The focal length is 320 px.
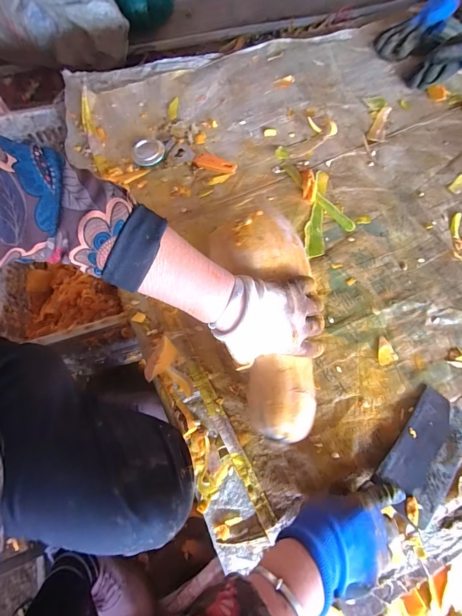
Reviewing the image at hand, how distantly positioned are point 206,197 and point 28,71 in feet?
3.351

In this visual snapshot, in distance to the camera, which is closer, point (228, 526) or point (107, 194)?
point (107, 194)

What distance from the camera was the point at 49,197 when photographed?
252 millimetres

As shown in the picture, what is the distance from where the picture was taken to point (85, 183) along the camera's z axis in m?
0.275

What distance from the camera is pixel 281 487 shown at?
16.44 inches

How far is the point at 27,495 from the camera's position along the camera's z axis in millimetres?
332

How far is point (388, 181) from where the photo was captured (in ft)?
1.945

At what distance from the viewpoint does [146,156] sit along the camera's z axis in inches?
23.35

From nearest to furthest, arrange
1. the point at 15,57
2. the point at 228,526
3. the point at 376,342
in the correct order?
1. the point at 228,526
2. the point at 376,342
3. the point at 15,57

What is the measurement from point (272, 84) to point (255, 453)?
0.727 meters

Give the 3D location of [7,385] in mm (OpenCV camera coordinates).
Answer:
(-249, 86, 365)

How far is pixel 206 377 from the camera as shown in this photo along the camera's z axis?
46.8cm

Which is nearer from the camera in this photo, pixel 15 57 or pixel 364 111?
pixel 364 111

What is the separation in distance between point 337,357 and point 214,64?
67.1 centimetres

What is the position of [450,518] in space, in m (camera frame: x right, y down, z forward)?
(0.287, 0.274, 0.412)

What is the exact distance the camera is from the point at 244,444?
1.441ft

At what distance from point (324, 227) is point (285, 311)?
271 millimetres

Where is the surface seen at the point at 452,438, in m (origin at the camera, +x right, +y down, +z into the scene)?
(0.310, 0.182, 0.440)

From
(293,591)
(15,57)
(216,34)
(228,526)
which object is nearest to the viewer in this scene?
(293,591)

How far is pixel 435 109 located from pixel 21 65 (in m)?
1.277

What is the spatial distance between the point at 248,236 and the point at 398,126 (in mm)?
503

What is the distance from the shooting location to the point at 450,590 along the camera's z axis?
43.8 cm

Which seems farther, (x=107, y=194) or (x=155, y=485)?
(x=155, y=485)
